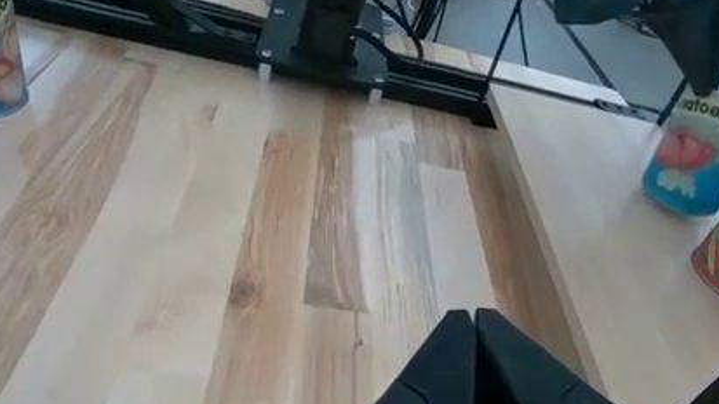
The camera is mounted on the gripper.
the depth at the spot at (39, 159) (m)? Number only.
0.395
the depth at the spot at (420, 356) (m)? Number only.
0.082
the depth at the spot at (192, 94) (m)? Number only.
0.500
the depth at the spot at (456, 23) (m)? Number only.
3.023
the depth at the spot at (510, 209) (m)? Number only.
0.476
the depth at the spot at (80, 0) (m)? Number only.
0.547
